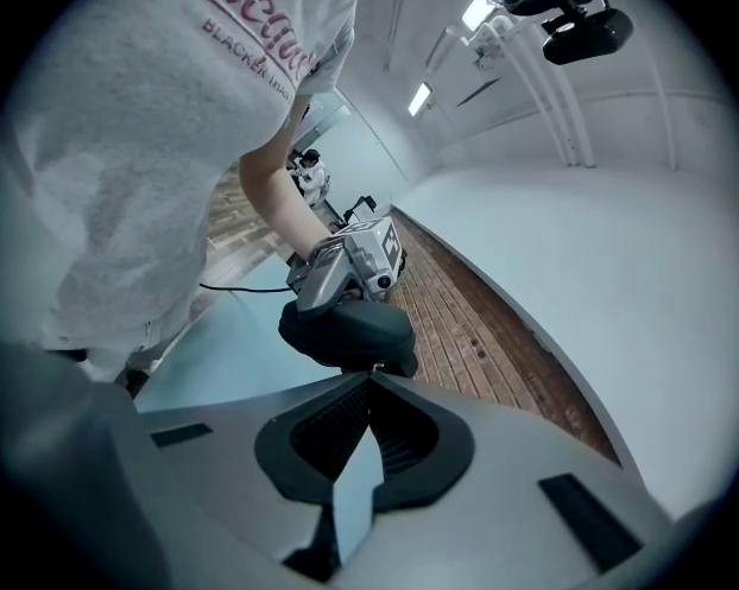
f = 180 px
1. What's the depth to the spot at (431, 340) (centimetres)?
94
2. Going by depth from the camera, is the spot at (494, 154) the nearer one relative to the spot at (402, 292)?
No
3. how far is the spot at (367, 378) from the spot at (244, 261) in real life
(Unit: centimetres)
185
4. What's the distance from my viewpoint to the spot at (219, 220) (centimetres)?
149
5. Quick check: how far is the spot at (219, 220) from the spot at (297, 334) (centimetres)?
219
